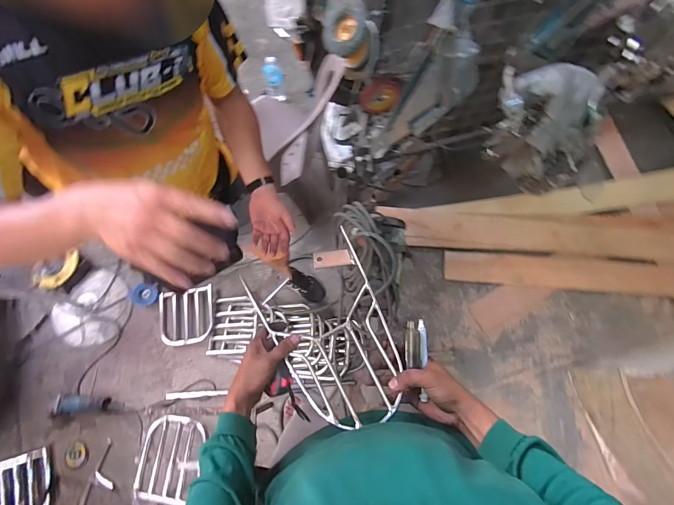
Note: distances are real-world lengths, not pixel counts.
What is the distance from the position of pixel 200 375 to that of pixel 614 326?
1874 millimetres

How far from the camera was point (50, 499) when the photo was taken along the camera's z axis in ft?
4.301

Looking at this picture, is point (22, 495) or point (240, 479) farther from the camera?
point (22, 495)

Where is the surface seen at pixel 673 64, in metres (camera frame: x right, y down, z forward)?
(0.935, -0.523, 0.987)

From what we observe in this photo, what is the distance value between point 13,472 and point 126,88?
165.6 cm

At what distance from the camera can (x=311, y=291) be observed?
62.44 inches

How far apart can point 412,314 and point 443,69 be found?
3.386ft

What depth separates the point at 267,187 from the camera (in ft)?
2.618

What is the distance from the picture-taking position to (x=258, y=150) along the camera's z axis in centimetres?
81.0

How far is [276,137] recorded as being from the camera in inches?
60.69

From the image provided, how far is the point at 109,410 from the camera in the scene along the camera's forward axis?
4.654ft

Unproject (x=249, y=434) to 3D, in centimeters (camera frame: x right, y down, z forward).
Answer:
(-13.3, 27.7, 52.4)

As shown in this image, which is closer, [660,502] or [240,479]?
[240,479]

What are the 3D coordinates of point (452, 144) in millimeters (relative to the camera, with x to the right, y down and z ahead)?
(427, -401, 1304)

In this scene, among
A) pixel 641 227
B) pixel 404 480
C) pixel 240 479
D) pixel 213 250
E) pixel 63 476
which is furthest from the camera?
pixel 641 227

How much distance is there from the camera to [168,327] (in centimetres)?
154.0

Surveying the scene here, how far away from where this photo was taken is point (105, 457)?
1.379m

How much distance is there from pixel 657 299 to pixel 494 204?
33.01 inches

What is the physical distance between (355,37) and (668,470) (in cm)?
157.5

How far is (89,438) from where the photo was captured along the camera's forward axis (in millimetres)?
1405

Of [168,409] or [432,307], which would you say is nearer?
[168,409]

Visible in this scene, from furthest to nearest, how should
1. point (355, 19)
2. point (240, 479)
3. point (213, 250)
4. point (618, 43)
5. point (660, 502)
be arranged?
1. point (660, 502)
2. point (618, 43)
3. point (355, 19)
4. point (240, 479)
5. point (213, 250)

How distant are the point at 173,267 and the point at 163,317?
4.402 ft
